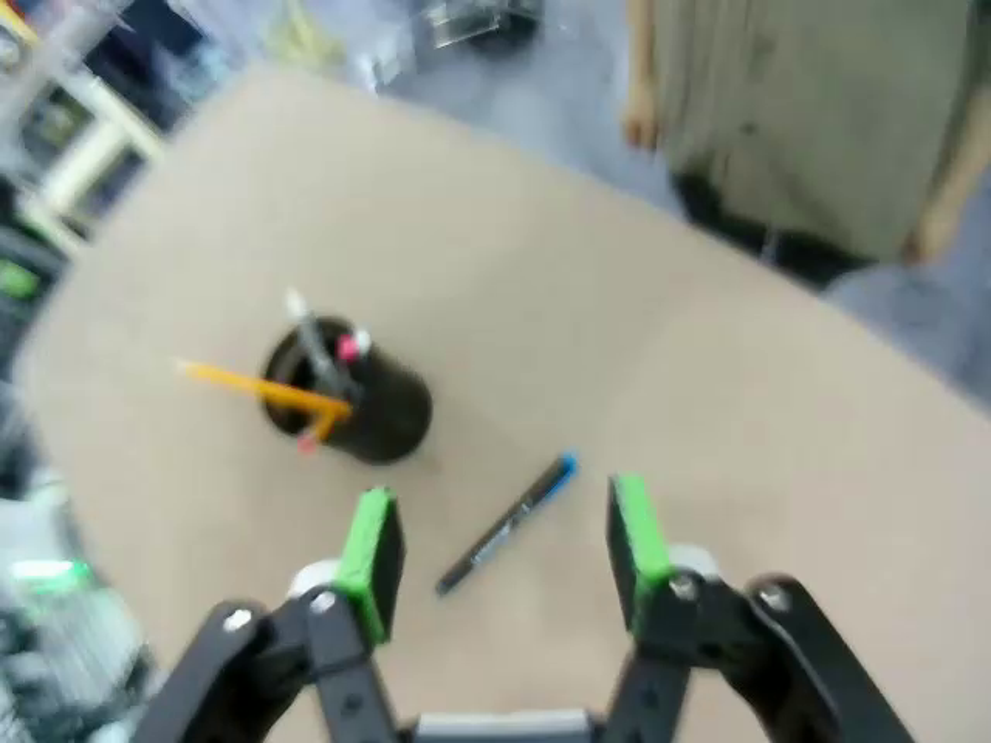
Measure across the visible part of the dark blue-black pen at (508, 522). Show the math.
Physical span ≈ 13.0 cm
Edges: (438, 593), (574, 457)
Span in pixels = √((574 − 438)² + (593 − 457)²) = 192 px
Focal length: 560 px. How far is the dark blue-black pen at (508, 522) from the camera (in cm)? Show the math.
Distance from the camera = focal length × physical span ÷ span in pixels = 560 × 13.0 ÷ 192 = 37.9 cm
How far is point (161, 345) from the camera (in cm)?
53.0
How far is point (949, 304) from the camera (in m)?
1.029
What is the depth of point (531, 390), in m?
0.398
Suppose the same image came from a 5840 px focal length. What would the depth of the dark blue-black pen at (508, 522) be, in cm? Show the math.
Distance from the camera = focal length × physical span ÷ span in pixels = 5840 × 13.0 ÷ 192 = 395.4 cm
